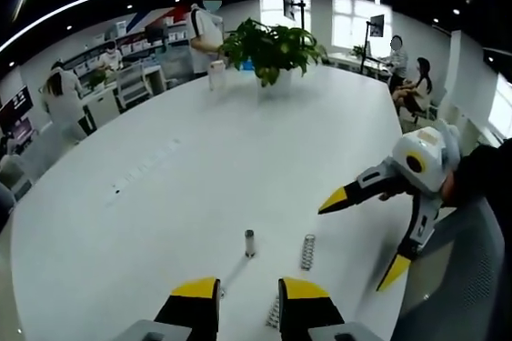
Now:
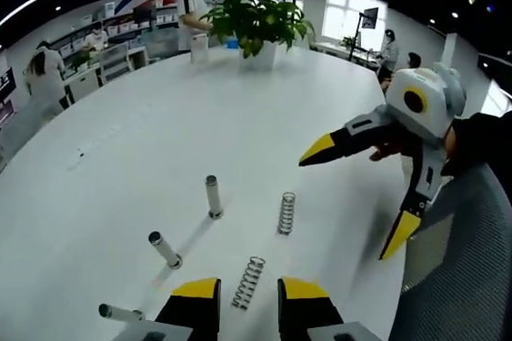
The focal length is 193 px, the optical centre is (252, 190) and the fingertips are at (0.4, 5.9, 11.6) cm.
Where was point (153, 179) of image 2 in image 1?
[191, 221]
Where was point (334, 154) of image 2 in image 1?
[346, 203]
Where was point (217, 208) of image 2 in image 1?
[252, 250]
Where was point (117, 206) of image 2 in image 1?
[160, 245]
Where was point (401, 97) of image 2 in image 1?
[404, 159]
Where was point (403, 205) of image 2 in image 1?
[399, 248]
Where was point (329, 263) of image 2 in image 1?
[340, 292]
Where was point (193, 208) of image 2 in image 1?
[229, 247]
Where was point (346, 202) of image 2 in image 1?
[357, 239]
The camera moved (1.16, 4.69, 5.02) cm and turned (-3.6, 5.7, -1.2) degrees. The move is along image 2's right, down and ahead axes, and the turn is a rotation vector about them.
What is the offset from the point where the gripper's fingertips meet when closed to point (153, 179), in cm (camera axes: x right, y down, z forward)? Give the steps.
Same point in image 1: (191, 221)
Lens distortion: too large to triangulate
Estimated depth ~ 25.0 cm
Right of the camera ~ -14.2 cm
Down from the camera ~ -1.6 cm
Offset = (right, down, depth) - fingertips = (-14.2, -1.6, 25.0) - (0.4, 5.9, 11.6) = (-14.6, -7.5, 13.4) cm
Would closing now pinch that exact spot? no
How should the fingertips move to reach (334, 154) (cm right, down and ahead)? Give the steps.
Same point in image 1: (346, 203)
Lens distortion: too large to triangulate
Estimated depth ~ 20.2 cm
Right of the camera ~ 9.2 cm
Down from the camera ~ -4.1 cm
Offset = (right, down, depth) - fingertips = (9.2, -4.1, 20.2) - (0.4, 5.9, 11.6) = (8.8, -10.0, 8.6) cm
Would closing now pinch that exact spot? no
